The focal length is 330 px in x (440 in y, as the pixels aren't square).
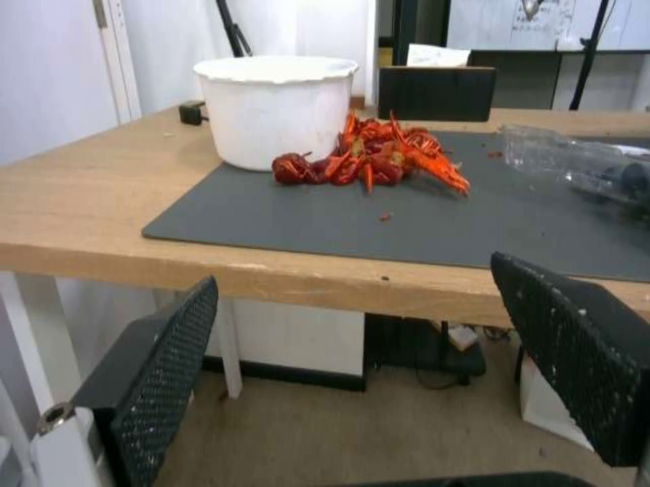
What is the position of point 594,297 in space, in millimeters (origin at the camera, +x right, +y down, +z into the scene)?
(69, 10, 83)

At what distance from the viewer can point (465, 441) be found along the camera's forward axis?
1036 millimetres

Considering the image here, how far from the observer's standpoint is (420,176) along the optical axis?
41.9 centimetres

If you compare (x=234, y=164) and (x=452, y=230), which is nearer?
(x=452, y=230)

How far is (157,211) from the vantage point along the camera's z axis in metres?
0.357

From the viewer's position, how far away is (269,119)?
0.400m

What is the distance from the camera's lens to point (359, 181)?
15.95 inches

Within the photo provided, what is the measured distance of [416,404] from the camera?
113.5 cm

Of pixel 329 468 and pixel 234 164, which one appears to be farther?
pixel 329 468

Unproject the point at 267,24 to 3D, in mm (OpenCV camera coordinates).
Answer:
(-139, -426, 844)

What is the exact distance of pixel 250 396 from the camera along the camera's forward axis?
1.157 meters

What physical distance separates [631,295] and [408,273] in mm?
157

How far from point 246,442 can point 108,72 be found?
0.851 meters

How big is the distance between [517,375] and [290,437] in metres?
0.848

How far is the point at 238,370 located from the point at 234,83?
91.4 cm

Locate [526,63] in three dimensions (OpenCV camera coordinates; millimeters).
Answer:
(1493, -994, 2374)

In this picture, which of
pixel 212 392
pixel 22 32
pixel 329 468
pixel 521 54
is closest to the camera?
pixel 22 32

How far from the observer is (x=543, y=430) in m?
1.060

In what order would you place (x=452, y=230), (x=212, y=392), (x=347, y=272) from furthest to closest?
(x=212, y=392) → (x=452, y=230) → (x=347, y=272)

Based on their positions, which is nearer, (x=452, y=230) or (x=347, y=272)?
(x=347, y=272)

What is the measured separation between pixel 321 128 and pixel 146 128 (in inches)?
16.01

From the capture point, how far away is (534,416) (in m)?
1.067

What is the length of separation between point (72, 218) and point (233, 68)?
30.1 centimetres
